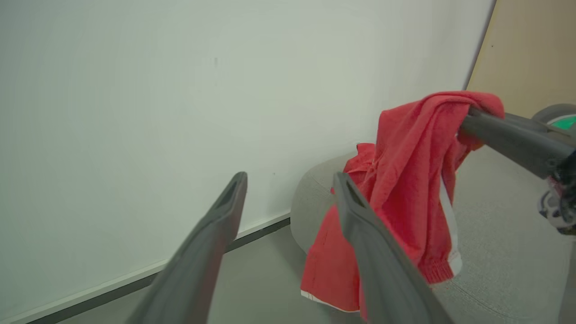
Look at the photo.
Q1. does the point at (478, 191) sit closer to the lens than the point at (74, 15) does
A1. no

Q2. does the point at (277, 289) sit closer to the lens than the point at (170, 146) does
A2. no

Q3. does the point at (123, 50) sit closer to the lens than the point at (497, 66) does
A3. yes

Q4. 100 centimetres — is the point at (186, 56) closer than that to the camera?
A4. yes

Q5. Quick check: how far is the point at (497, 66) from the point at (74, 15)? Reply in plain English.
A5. Around 154.2 centimetres.

